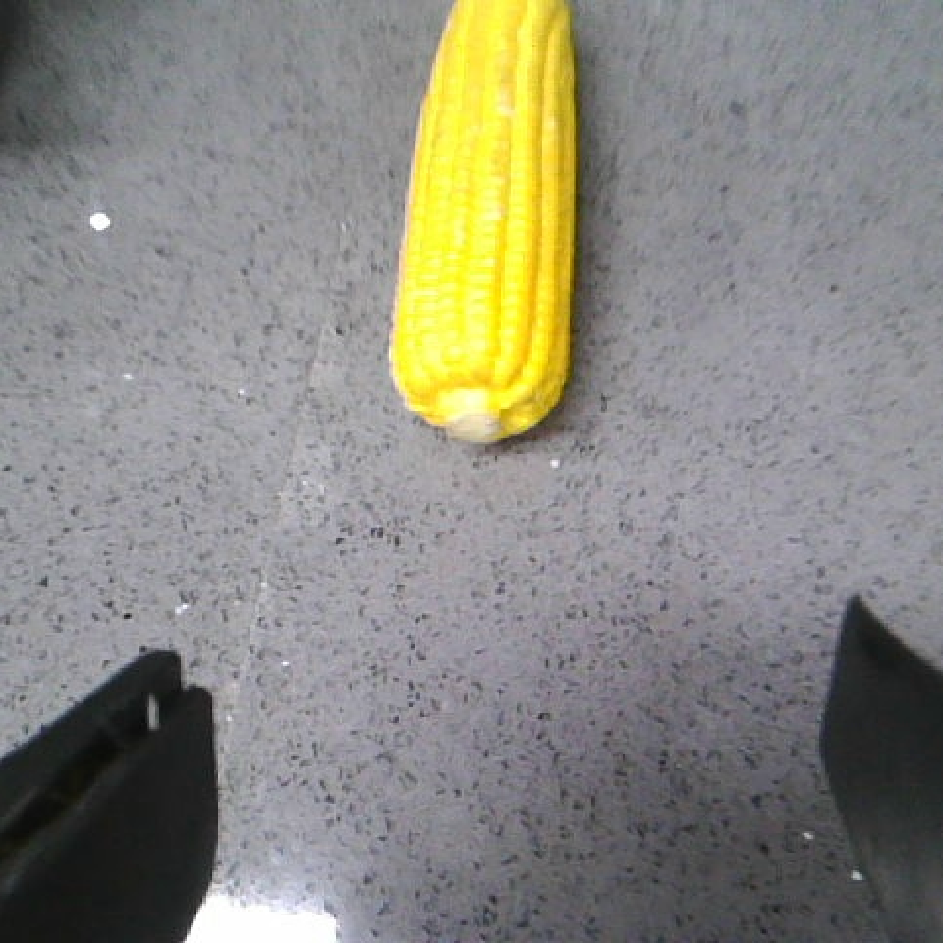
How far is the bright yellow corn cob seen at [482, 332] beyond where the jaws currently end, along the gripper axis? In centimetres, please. 13.9 centimetres.
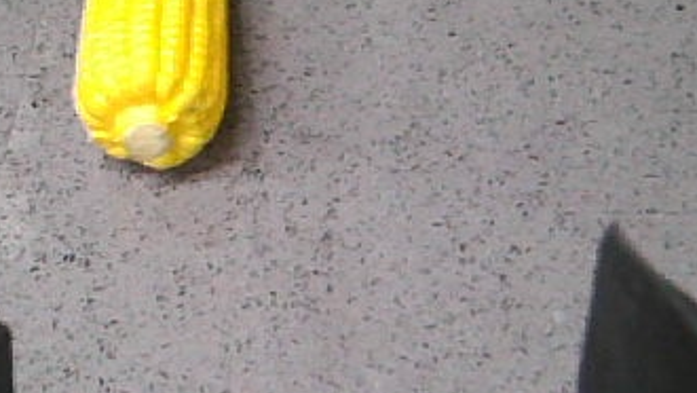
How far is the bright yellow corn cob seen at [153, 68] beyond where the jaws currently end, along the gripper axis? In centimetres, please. 19.6 centimetres.
